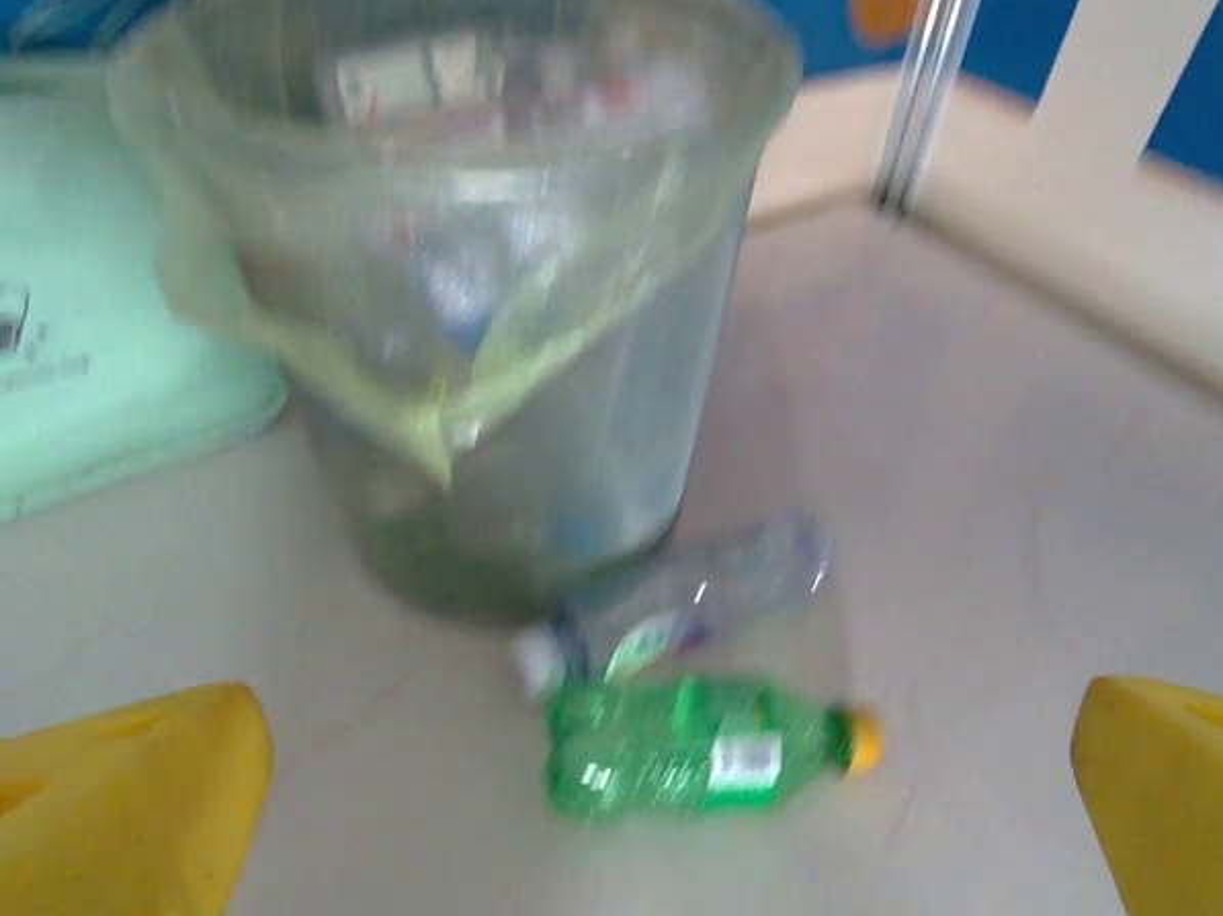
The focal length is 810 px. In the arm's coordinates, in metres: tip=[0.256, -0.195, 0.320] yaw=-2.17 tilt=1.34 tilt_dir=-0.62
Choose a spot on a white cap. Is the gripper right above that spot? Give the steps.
White cap: pixel (539, 658)
Spot straight below the gripper: below the picture
Gap right in the picture ≈ -0.041 m
Gap up in the picture ≈ 0.182 m
Picture right, in the arm's axes = (cos(yaw), sin(yaw)) = (cos(-2.17), sin(-2.17)) = (-0.564, -0.826)
Picture up, in the arm's axes = (-sin(yaw), cos(yaw)) = (0.826, -0.564)
Move = gap right × picture right + gap up × picture up = -0.041 × (-0.564, -0.826) + 0.182 × (0.826, -0.564) = (0.173, -0.069) m
Target = tip + move = (0.256, -0.195) + (0.173, -0.069) = (0.429, -0.264) m
Distance to move = √(0.173² + (-0.069)²) = 0.186 m
Lined up (within 0.02 m)? 0.186 ≥ 0.02, so no
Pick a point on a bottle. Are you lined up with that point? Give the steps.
Bottle: pixel (699, 742)
Spot straight below the gripper: below the picture
Gap right in the picture ≈ 0.034 m
Gap up in the picture ≈ 0.132 m
Picture right, in the arm's axes = (cos(yaw), sin(yaw)) = (cos(-2.17), sin(-2.17)) = (-0.564, -0.826)
Picture up, in the arm's axes = (-sin(yaw), cos(yaw)) = (0.826, -0.564)
Move = gap right × picture right + gap up × picture up = 0.034 × (-0.564, -0.826) + 0.132 × (0.826, -0.564) = (0.090, -0.103) m
Target = tip + move = (0.256, -0.195) + (0.090, -0.103) = (0.346, -0.298) m
Distance to move = √(0.090² + (-0.103)²) = 0.137 m
Lined up (within 0.02 m)? 0.137 ≥ 0.02, so no
